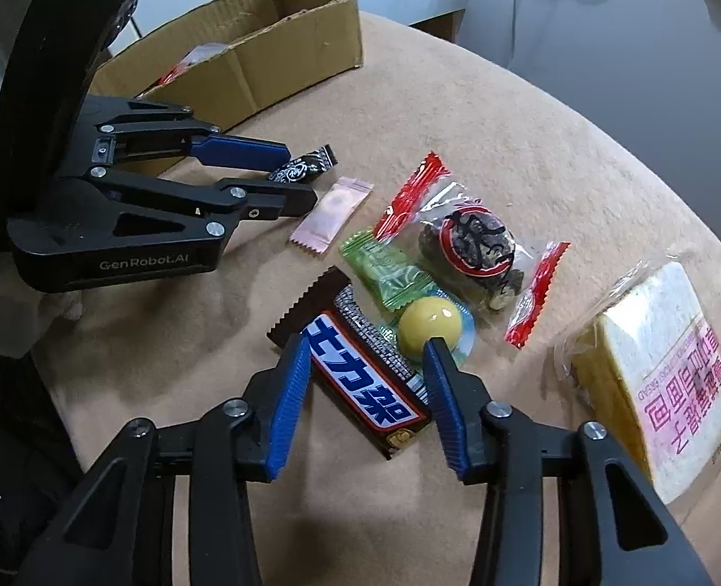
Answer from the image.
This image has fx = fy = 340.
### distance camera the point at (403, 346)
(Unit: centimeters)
13.7 cm

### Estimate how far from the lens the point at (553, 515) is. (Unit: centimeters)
10.6 cm

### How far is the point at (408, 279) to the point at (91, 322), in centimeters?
19.3 cm

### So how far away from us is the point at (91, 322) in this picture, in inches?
6.3 in

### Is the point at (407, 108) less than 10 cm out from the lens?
nope

